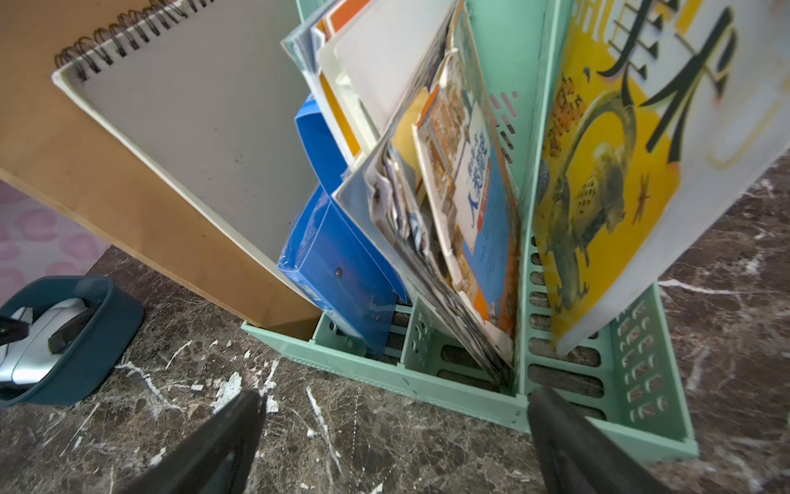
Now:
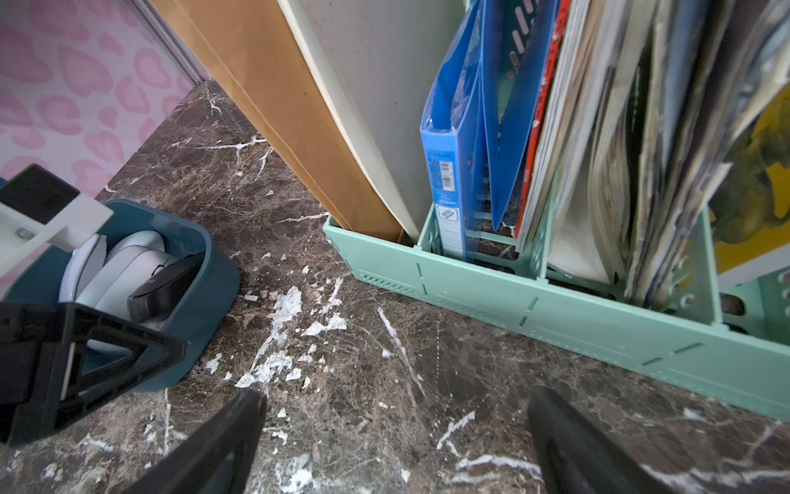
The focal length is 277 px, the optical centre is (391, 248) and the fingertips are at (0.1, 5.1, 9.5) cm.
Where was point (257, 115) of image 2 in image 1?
[156, 266]
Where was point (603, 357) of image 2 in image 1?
[488, 419]
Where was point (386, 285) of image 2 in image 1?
[312, 364]
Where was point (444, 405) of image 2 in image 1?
[357, 480]
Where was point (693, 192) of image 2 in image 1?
[453, 307]
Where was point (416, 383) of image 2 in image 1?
[334, 460]
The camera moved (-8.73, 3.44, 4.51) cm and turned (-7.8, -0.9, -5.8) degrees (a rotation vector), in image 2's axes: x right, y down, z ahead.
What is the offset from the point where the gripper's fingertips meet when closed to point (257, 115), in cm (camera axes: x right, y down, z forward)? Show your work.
In image 1: (156, 266)
Lens distortion: small
Without the rotation = (156, 266) rotated by (7.8, 0.9, 5.8) degrees = (163, 205)
Shift in x = 163 − 257 = -94 px
Pixels from centre = 163 − 391 = -228 px
Depth = (focal length × move right − pixels from centre × move ahead) / shift = (277 × (-8.73) − (-228) × 4.51) / (-94) = (-2418.21 − (-1028.28)) / (-94) = -1389.93 / (-94) = 14.8 cm
Right of the camera ≈ -7.2 cm
Down from the camera ≈ -6.7 cm
From the fingertips = (right, down, depth) − fingertips = (-7.2, -6.7, 14.8) − (0.1, 5.1, 9.5) = (-7.3, -11.8, 5.3) cm
Between the fingers? no
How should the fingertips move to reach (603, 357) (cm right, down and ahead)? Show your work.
In image 1: (488, 419)
Lens distortion: small
Without the rotation = (488, 419) rotated by (7.8, 0.9, 5.8) degrees = (471, 380)
Shift in x = 471 − 603 = -132 px
Pixels from centre = 471 − 391 = 80 px
Depth = (focal length × move right − pixels from centre × move ahead) / shift = (277 × (-8.73) − 80 × 4.51) / (-132) = (-2418.21 − 360.8) / (-132) = -2779.01 / (-132) = 21.1 cm
Right of the camera ≈ 16.2 cm
Down from the camera ≈ 7.8 cm
From the fingertips = (right, down, depth) − fingertips = (16.2, 7.8, 21.1) − (0.1, 5.1, 9.5) = (16.1, 2.7, 11.6) cm
Between the fingers? no
